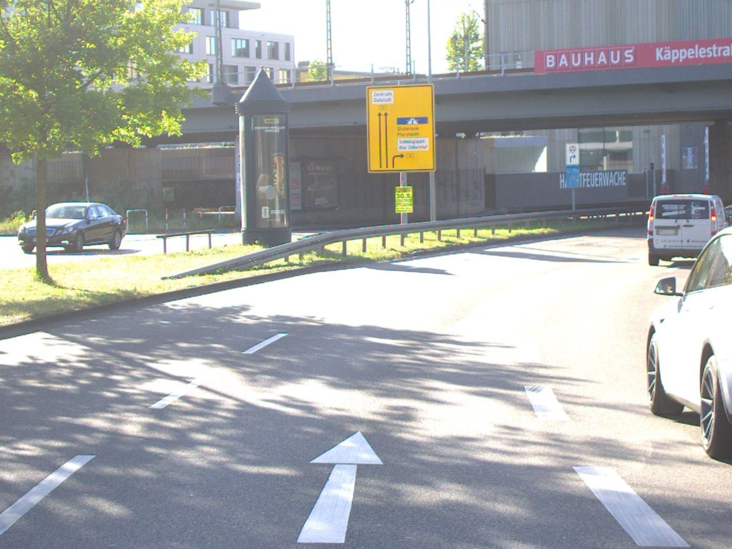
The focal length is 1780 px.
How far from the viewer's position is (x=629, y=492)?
1087 centimetres

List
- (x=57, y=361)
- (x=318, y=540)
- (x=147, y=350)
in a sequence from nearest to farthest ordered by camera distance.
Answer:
(x=318, y=540)
(x=57, y=361)
(x=147, y=350)

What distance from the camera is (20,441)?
1284 cm

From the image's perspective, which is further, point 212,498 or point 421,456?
point 421,456

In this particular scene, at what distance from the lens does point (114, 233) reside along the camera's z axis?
5358 cm

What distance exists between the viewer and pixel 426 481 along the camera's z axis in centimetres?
1111

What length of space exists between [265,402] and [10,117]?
16.9 meters

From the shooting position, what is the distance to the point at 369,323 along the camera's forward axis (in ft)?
87.7

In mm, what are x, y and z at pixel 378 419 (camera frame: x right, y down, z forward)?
(102, 1195, 14717)

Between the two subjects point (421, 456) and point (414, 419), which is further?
point (414, 419)

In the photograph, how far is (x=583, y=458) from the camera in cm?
1245

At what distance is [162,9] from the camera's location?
34432mm

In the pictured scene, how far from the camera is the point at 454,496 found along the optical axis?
10.6m

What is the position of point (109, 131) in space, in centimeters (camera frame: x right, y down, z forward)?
(-469, -259, 3235)

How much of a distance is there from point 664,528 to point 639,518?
0.28m

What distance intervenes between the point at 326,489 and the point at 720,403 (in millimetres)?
3412

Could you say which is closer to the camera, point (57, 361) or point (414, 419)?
point (414, 419)

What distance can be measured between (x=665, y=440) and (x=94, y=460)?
4.51m

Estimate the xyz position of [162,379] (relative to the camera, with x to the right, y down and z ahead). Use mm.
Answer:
(-2059, 1056, 17944)

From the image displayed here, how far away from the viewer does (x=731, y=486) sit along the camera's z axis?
11213 millimetres

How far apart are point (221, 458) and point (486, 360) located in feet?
29.9

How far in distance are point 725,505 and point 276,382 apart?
7.85 metres

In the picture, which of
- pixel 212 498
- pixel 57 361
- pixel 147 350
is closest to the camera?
pixel 212 498
